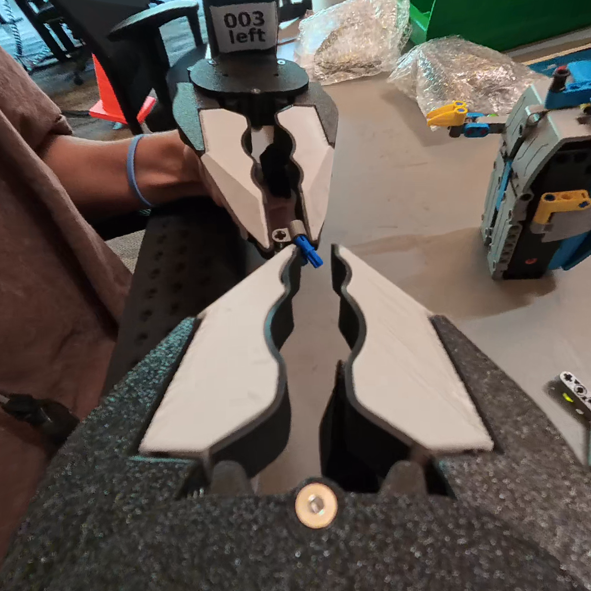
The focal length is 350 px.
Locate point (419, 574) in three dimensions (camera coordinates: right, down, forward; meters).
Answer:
(0.016, 0.036, 0.045)

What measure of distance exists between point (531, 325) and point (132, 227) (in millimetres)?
388

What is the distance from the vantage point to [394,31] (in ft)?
1.366

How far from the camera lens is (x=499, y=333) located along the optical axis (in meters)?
0.219

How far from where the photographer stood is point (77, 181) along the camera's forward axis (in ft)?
1.110

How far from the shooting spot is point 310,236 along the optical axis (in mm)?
152

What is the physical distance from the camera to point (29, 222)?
25.1 centimetres

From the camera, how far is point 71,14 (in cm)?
89.5

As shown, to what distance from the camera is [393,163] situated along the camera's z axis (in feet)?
1.123

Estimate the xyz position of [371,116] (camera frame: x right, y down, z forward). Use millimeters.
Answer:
(93, -215, 400)

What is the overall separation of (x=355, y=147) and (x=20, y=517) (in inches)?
15.69

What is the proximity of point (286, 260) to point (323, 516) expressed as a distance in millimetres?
83

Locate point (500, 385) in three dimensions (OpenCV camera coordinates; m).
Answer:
(0.045, 0.019, 0.072)

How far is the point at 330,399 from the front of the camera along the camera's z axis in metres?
0.226

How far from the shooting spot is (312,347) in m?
0.250

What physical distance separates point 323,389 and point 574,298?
0.179 m
